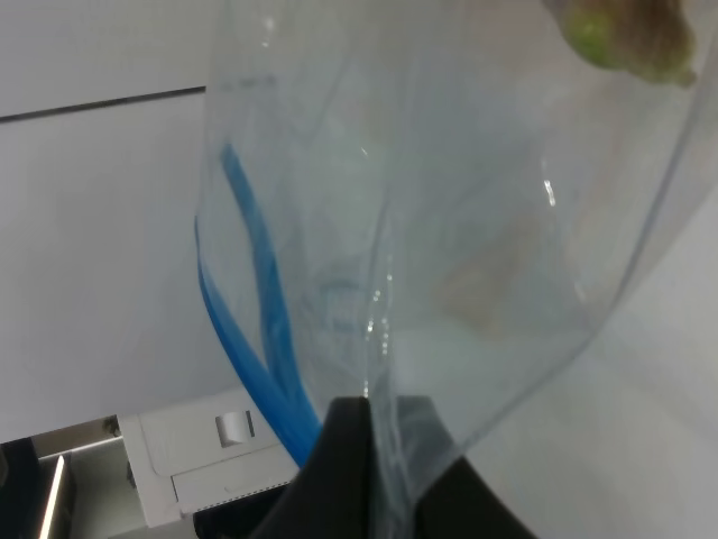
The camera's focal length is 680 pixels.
Depth estimate for point [101, 90], please. Answer in cm.
Around 43.7 cm.

From the camera, how far is point [140, 85]? Answer in cm.
Around 44.1 cm.

What's the depth to point [154, 116]? Answer in cm.
Around 45.2 cm.

How far from point [84, 163] is point [101, 90]? Answer in cm.
Around 5.0 cm.

Judging from the image, how far is point [85, 26] from point [140, 85]? Answer in cm.
Around 4.5 cm.

Next, the distance between point [40, 254] and point [127, 212]. Answer in cm.
Around 6.4 cm.

